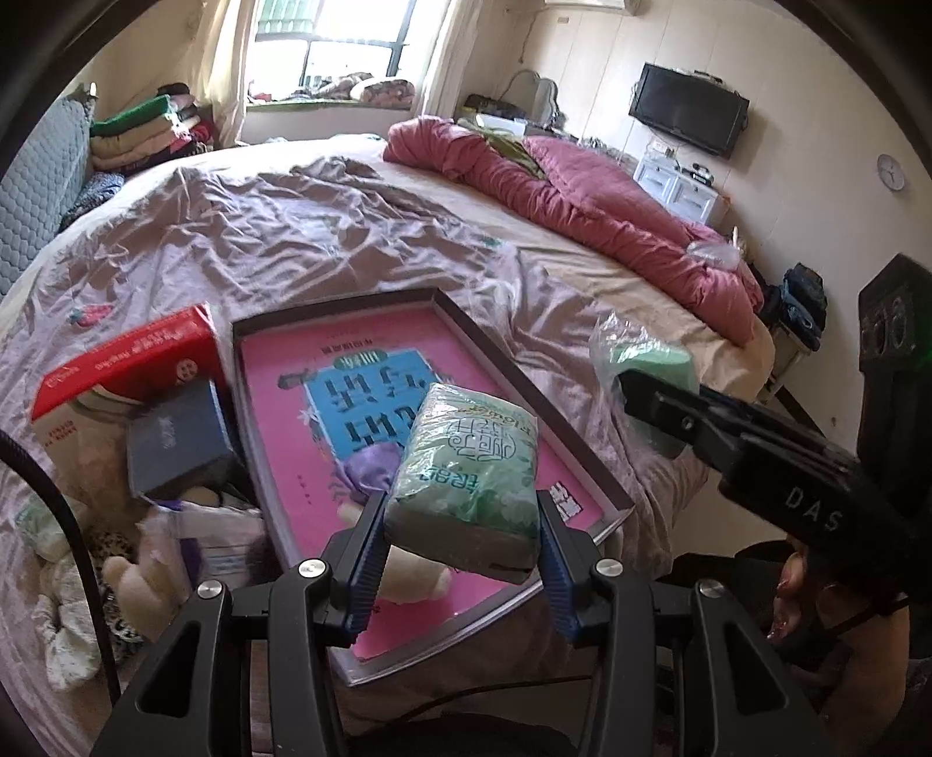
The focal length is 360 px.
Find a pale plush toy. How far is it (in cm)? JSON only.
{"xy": [408, 577], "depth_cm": 16.3}
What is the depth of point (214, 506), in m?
0.163
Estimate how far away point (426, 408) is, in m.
0.136
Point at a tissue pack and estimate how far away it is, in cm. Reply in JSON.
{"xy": [466, 484], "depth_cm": 10.4}
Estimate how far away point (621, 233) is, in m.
0.683
